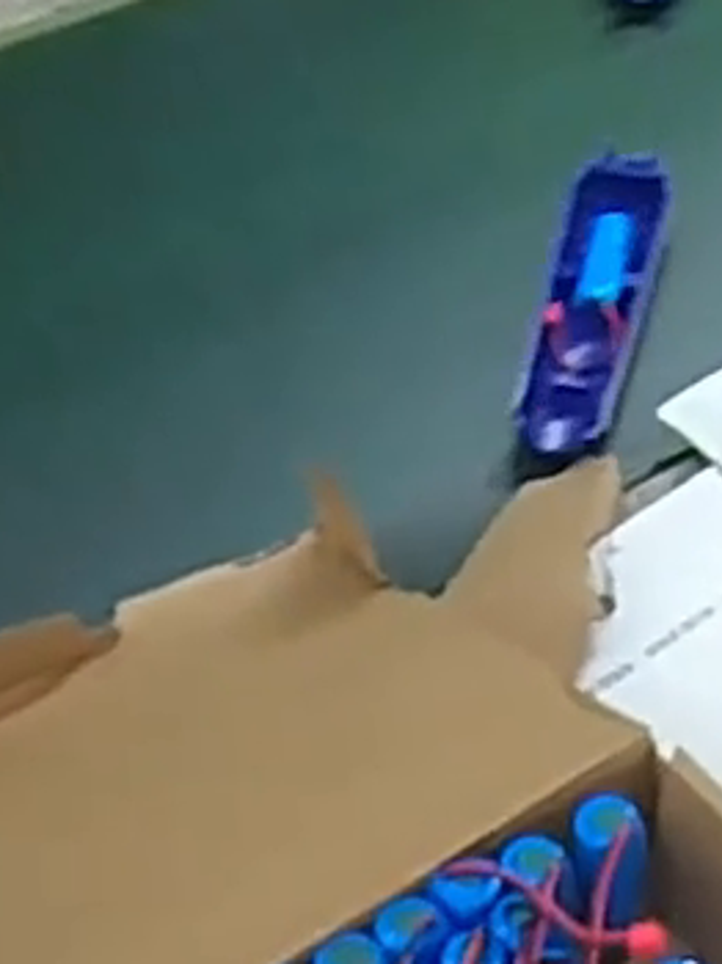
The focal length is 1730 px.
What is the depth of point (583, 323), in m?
0.615
